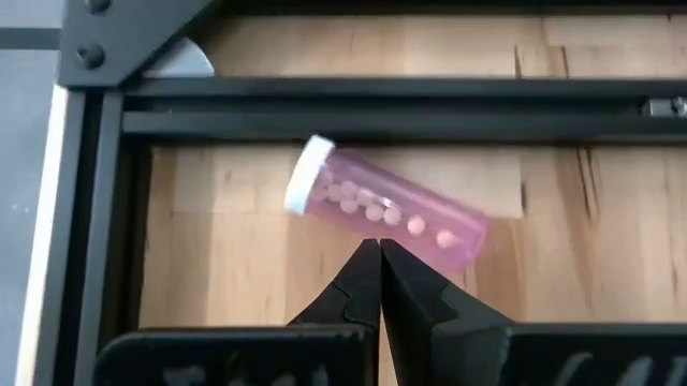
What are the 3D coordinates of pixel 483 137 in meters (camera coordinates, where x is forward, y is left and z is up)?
(0.119, -0.046, 0.019)

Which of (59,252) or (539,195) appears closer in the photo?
(59,252)

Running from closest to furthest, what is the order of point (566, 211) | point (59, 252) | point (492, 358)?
point (492, 358), point (59, 252), point (566, 211)

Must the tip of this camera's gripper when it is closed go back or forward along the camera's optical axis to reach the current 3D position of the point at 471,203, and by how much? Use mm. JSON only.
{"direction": "forward", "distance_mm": 22}

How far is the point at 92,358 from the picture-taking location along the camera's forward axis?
0.350ft

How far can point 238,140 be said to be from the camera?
0.442 ft

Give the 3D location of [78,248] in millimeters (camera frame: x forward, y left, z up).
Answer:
(111, 88, -18)

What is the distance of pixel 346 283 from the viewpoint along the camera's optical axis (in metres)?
0.074

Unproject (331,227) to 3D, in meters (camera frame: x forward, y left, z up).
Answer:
(0.131, 0.007, -0.013)

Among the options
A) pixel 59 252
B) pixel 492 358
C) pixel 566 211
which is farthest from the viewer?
pixel 566 211

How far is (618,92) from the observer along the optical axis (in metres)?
0.116

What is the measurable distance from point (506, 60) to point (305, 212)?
0.327 ft

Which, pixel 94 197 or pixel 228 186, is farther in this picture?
pixel 228 186

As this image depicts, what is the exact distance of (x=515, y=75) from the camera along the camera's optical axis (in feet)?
0.450

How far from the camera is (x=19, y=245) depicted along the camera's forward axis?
13.1 cm

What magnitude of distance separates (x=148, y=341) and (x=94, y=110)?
11.4 cm

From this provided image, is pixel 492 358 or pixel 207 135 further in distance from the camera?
pixel 207 135

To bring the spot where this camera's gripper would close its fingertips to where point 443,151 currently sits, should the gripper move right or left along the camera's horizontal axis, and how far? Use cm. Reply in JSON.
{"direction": "right", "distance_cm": 2.6}

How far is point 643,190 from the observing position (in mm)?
131

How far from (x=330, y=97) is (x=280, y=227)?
2.02 inches

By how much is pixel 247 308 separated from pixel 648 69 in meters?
0.181

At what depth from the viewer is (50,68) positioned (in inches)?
5.65

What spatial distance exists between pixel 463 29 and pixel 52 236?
0.544 feet

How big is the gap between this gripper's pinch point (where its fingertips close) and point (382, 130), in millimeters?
41

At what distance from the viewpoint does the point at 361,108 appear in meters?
0.119

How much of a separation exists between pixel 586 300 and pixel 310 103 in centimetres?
12.3

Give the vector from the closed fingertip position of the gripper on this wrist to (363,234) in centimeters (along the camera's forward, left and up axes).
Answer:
(2.0, 0.5, 0.3)
